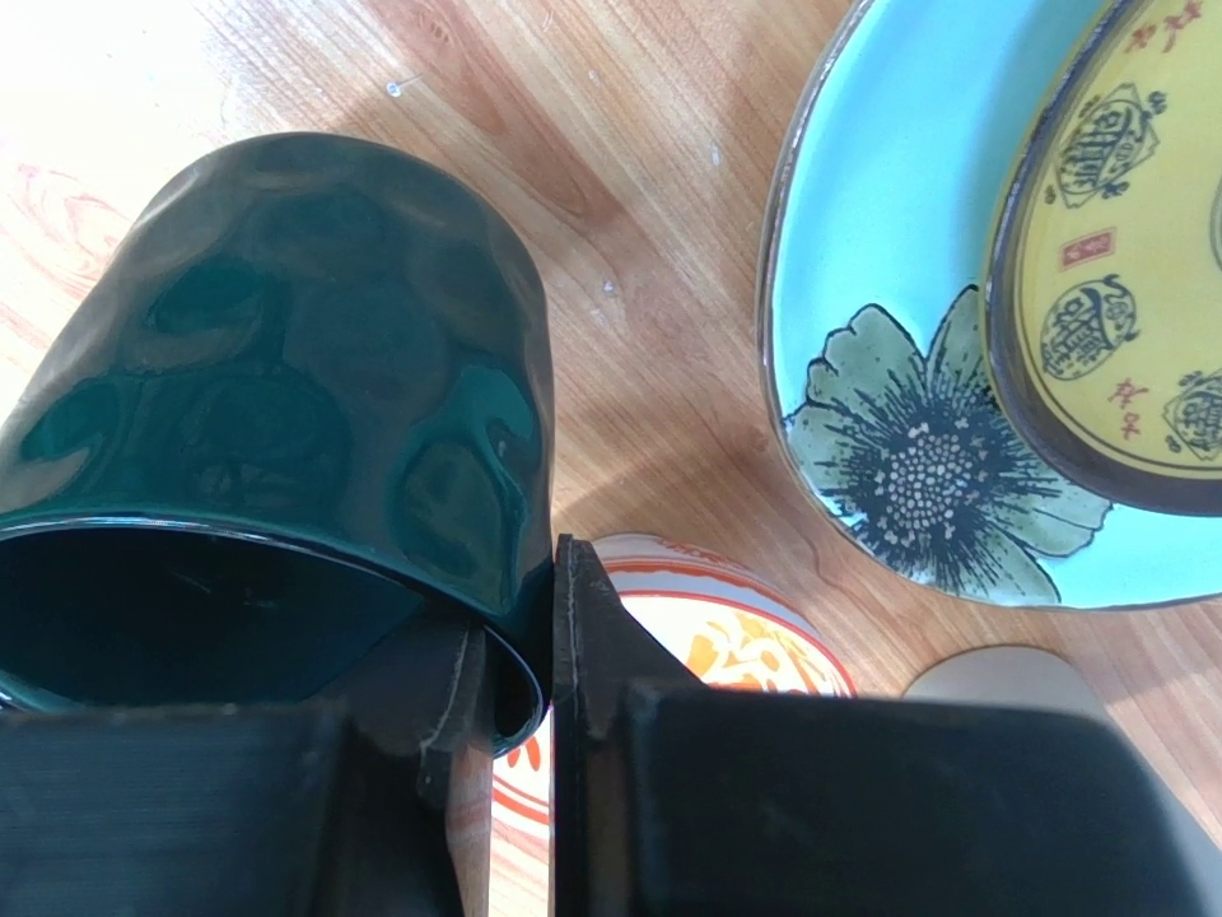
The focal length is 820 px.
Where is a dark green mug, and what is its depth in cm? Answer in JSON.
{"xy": [266, 475], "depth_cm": 9.5}
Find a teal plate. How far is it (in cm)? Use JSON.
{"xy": [928, 479], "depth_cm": 20.2}
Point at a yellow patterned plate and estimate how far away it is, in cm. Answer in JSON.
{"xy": [1166, 271], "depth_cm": 17.0}
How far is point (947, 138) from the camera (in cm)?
15.2
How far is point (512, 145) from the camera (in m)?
0.190
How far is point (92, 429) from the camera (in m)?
0.099
